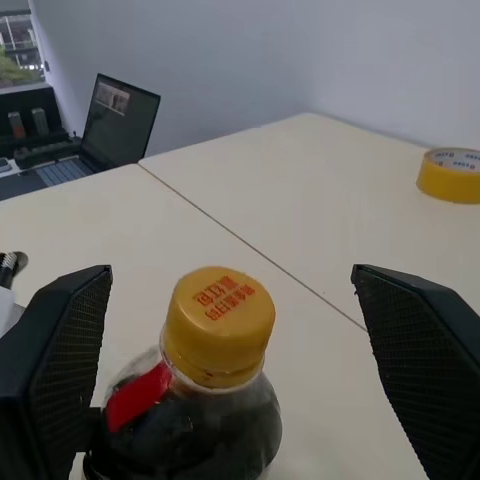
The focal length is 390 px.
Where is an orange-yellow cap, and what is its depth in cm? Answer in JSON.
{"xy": [220, 319], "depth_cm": 9.8}
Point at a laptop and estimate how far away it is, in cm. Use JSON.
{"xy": [122, 112], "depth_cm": 89.3}
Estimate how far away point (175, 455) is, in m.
0.112
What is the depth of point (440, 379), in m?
0.069
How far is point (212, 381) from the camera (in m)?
0.104
